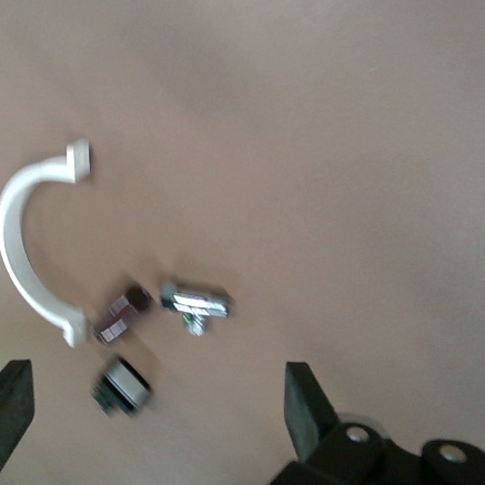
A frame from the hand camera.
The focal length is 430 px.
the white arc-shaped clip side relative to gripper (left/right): Left
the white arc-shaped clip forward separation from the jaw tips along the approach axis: 21.0cm
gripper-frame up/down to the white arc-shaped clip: 9.1cm up
